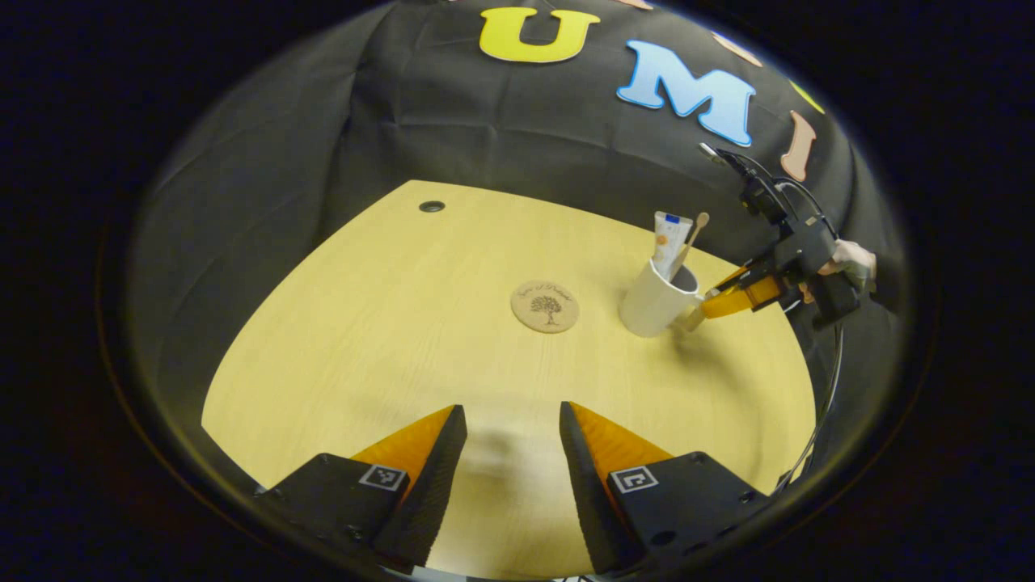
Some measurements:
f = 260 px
Query: Can you tell me if the round coaster at (544, 304) is too wide for a gripper that opens to 200 millimeters?
A. Yes
B. No
Result: B
Query: what move in the camera's directions, left/right, up/down and forward/back, gets the toothpaste at (673, 225) to where the round coaster at (544, 304) is?
A. right by 165 millimeters / up by 119 millimeters / forward by 95 millimeters
B. left by 165 millimeters / up by 119 millimeters / forward by 95 millimeters
C. right by 165 millimeters / down by 119 millimeters / forward by 95 millimeters
D. left by 165 millimeters / down by 119 millimeters / forward by 95 millimeters
Result: D
Query: what move in the camera's directions, left/right, up/down and forward/back, gets the white cup at (656, 301) to where the toothpaste at (673, 225) is?
A. right by 19 millimeters / down by 114 millimeters / back by 29 millimeters
B. right by 19 millimeters / up by 114 millimeters / back by 29 millimeters
Result: B
